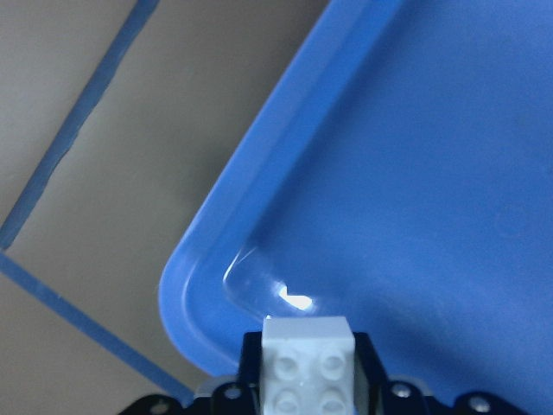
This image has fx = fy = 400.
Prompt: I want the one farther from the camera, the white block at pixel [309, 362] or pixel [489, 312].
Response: Pixel [489, 312], by depth.

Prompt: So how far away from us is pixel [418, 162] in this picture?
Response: About 0.202 m from the camera.

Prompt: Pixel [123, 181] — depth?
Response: Roughly 0.217 m from the viewpoint.

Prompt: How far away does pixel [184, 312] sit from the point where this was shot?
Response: Looks like 0.190 m.

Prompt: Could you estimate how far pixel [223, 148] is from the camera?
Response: The camera is 0.211 m from pixel [223, 148].

